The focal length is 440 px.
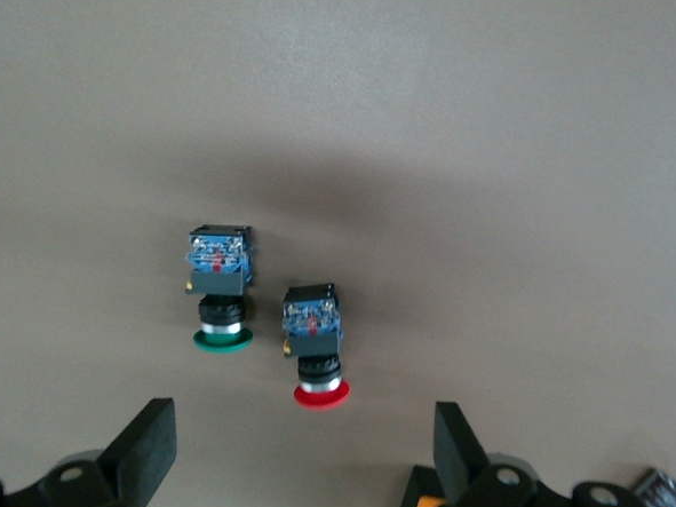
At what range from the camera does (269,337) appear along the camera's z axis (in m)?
0.314

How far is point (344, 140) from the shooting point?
0.273 meters

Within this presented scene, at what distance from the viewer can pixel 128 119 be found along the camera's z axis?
0.269 meters

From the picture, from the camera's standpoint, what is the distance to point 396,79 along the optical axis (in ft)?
0.859

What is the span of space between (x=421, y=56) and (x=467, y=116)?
0.045 meters

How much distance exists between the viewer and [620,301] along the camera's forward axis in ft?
0.995

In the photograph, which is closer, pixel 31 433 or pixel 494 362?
pixel 494 362

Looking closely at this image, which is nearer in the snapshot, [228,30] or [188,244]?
[228,30]

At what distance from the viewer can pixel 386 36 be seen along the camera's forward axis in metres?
0.255

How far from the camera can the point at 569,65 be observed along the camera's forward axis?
0.259 meters

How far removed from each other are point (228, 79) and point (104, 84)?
0.246 feet

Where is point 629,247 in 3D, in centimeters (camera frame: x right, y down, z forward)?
(19.4, -0.4, 29.2)

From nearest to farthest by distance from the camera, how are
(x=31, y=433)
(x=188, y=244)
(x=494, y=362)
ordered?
1. (x=188, y=244)
2. (x=494, y=362)
3. (x=31, y=433)

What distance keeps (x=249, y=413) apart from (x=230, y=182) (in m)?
0.174

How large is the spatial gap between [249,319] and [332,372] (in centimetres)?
6.9

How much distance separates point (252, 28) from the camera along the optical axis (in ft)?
0.832

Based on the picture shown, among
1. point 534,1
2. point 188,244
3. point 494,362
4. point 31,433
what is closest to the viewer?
point 534,1

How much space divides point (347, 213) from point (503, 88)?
0.396 ft

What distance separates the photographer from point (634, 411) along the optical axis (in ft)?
1.081

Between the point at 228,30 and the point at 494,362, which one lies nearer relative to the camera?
the point at 228,30

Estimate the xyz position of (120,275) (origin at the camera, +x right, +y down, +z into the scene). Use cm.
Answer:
(-14.8, 1.5, 30.0)

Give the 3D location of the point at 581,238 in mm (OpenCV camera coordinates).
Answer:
(161, -10, 290)

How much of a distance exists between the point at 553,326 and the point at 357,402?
0.150 m
